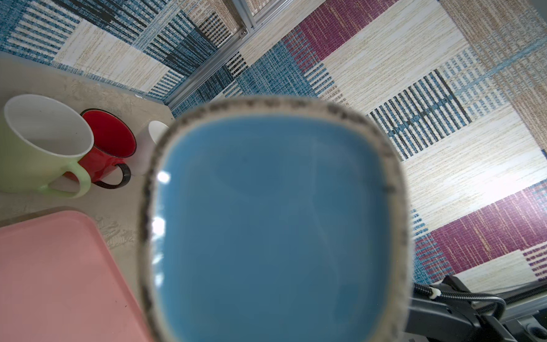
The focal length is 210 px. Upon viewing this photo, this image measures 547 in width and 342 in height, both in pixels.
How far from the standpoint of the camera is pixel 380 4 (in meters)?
0.593

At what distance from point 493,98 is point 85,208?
3.020 ft

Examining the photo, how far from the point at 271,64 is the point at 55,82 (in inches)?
21.17

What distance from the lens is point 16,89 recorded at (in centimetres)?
29.6

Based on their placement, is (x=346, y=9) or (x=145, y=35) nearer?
(x=145, y=35)

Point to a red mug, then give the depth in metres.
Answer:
(110, 138), 0.351 metres

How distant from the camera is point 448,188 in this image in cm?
61.2

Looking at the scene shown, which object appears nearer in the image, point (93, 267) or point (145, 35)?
point (93, 267)

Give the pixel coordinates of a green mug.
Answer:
[34,144]

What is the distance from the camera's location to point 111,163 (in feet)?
1.009

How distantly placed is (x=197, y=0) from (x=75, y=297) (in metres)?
0.595

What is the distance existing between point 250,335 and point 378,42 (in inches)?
28.65

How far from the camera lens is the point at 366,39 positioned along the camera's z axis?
0.609m

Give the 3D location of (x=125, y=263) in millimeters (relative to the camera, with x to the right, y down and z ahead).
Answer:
(-243, 141, 323)

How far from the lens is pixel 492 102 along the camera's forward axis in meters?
0.570

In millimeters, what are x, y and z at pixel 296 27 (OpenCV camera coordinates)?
(68, -417, 642)

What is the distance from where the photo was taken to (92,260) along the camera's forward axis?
0.281m

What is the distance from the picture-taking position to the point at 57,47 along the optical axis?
0.373m

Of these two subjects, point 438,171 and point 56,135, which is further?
point 438,171
